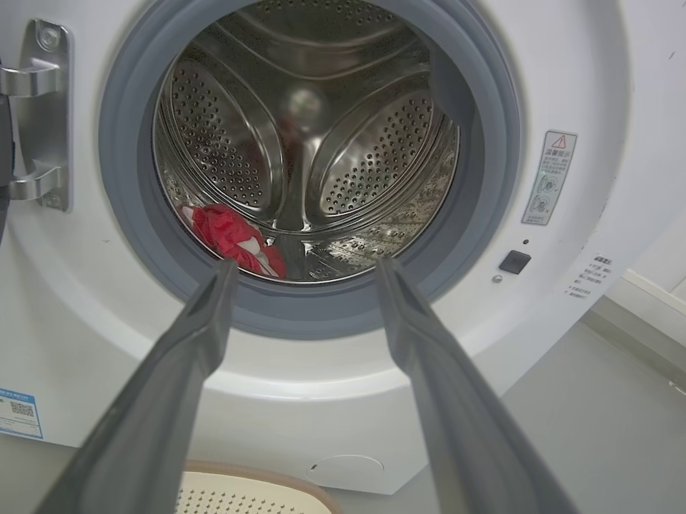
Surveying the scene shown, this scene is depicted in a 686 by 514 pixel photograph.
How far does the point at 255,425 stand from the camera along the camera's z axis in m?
0.45

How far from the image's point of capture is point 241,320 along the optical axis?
0.37 metres

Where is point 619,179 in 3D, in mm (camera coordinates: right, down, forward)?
(221, -62, 294)

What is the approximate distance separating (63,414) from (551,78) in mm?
618

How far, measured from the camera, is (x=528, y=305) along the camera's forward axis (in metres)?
0.37

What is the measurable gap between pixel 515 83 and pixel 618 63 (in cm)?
6.7

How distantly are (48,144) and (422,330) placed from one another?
312 millimetres

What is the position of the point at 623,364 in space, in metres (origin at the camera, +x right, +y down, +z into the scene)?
(0.956, 0.368, 1.269)

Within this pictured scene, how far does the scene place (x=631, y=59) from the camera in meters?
0.24

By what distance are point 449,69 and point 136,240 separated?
304mm

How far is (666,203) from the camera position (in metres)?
0.31

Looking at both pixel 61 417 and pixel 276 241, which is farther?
pixel 276 241

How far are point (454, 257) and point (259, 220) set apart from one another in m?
0.48

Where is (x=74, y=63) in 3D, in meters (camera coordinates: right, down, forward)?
(-0.188, -0.136, 0.224)

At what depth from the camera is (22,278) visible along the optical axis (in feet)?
0.96

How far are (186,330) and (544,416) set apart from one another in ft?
3.54

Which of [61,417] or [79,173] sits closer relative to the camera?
[79,173]

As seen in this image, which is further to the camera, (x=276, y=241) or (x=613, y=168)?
(x=276, y=241)

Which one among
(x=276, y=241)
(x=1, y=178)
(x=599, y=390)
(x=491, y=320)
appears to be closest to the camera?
(x=1, y=178)

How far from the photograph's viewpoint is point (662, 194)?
12.02 inches

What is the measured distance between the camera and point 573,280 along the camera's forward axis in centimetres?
35.6

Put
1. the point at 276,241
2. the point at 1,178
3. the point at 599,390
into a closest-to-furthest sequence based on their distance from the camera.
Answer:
the point at 1,178
the point at 276,241
the point at 599,390

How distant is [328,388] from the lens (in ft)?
1.41
